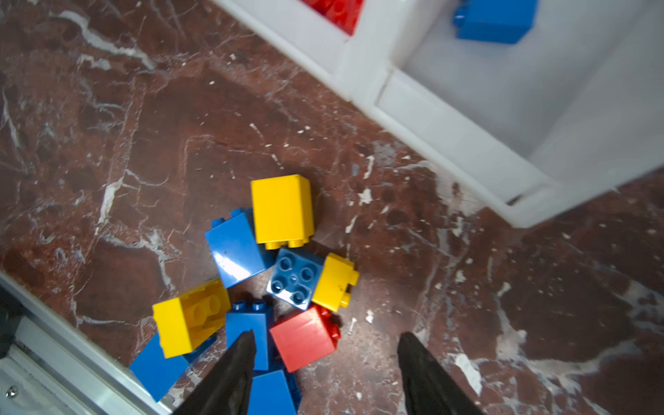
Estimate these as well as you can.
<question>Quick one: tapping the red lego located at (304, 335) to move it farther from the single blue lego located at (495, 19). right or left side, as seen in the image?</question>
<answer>right</answer>
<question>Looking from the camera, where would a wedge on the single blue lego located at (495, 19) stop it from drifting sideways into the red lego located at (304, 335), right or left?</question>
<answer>left</answer>
